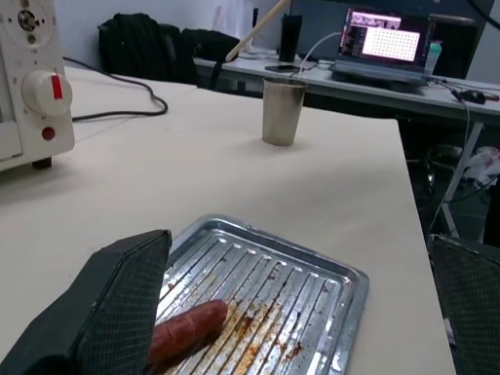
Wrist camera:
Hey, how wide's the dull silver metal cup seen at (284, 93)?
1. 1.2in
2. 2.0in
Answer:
2. 2.0in
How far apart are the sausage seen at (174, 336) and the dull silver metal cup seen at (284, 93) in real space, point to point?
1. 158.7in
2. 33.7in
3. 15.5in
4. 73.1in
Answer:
3. 15.5in
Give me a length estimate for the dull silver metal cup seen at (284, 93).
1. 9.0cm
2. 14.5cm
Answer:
1. 9.0cm
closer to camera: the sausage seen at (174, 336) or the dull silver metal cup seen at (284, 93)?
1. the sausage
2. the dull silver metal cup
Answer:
1. the sausage
